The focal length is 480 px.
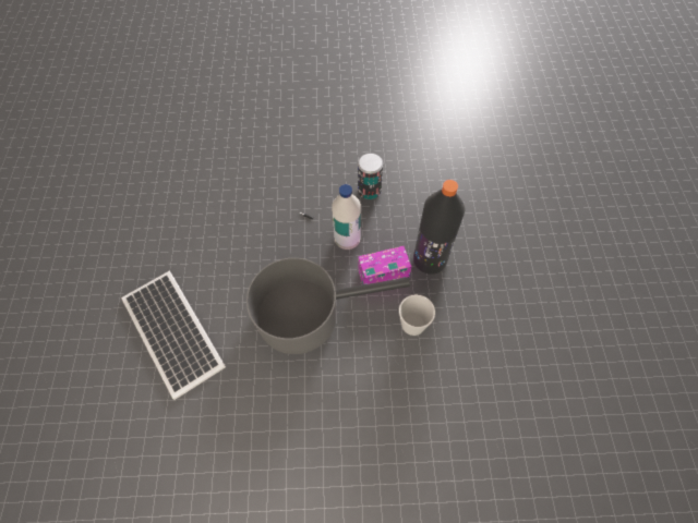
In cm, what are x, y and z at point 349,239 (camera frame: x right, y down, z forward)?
(0.1, -5.7, 121.2)

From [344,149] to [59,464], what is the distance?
105.0cm

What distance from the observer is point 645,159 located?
4.532ft

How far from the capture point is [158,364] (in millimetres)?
1107

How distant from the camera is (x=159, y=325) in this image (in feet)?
3.77

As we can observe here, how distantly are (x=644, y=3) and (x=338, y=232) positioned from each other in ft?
4.81

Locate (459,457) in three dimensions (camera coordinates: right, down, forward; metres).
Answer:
(0.234, 0.415, 1.015)

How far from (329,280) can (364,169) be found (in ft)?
1.04

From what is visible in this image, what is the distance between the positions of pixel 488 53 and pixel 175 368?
54.04 inches

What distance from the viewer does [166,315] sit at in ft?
3.81

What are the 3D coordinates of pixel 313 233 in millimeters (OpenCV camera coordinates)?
(-95, -74, 1283)

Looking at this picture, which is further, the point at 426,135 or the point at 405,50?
the point at 405,50

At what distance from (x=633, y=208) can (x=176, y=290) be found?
4.025ft

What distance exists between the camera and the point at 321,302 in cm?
118.4

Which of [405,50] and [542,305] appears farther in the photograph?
[405,50]

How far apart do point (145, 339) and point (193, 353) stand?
125 millimetres

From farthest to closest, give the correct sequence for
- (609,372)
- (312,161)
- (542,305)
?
(312,161), (542,305), (609,372)

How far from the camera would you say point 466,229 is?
128.1 cm

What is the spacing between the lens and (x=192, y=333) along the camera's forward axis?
114.0cm

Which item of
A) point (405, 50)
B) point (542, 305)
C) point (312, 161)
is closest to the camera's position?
point (542, 305)

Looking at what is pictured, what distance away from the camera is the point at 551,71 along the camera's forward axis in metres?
1.56

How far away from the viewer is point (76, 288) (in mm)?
1218

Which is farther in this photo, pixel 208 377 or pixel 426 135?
pixel 426 135
